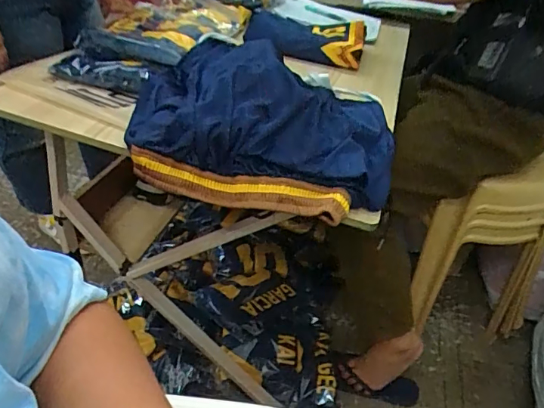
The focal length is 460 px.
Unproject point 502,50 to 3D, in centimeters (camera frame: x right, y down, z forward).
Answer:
(40.6, -27.1, 81.7)

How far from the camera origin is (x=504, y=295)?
1.22 m

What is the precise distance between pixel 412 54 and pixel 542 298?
0.74m

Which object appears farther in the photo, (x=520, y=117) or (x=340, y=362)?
(x=340, y=362)

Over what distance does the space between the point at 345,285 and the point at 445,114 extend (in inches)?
22.68

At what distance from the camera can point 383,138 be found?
0.66 m

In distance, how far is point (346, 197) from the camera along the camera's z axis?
0.58m

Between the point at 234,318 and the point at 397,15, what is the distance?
0.95 meters

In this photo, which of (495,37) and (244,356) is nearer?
(495,37)

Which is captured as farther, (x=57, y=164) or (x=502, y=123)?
(x=502, y=123)

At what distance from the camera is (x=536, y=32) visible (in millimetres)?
804

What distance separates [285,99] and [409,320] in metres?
0.83

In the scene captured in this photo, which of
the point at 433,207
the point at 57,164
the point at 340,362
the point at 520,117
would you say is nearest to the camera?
the point at 57,164

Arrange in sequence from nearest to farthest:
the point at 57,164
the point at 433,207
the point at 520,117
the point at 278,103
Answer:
1. the point at 278,103
2. the point at 57,164
3. the point at 520,117
4. the point at 433,207

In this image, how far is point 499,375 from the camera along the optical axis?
3.779ft

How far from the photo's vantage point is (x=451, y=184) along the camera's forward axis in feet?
3.11

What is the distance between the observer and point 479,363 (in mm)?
1184

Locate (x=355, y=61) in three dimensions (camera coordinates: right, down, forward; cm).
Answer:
(18.1, -30.8, 100.3)

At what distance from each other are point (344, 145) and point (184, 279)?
0.74 meters

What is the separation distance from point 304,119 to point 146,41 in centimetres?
36.5

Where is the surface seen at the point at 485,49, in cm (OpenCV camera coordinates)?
(38.0, -27.5, 82.5)

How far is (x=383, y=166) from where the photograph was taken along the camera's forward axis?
24.22 inches

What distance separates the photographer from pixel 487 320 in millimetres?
1276
